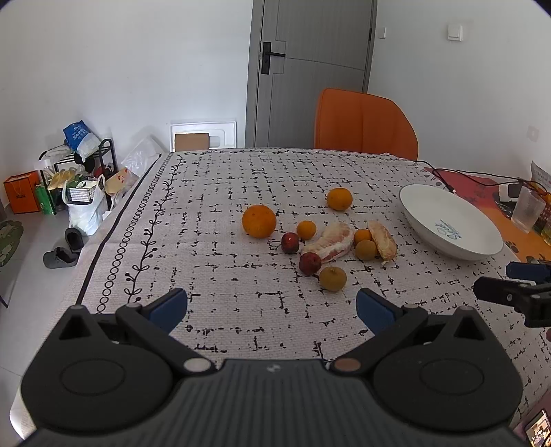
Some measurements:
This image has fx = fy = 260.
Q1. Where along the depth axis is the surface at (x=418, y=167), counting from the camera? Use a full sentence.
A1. By my estimate, the surface at (x=418, y=167) is 23.5 inches from the camera.

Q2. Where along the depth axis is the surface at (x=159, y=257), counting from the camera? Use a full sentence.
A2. By my estimate, the surface at (x=159, y=257) is 10.9 inches from the camera.

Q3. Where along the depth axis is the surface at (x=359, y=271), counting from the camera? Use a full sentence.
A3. By my estimate, the surface at (x=359, y=271) is 11.0 inches from the camera.

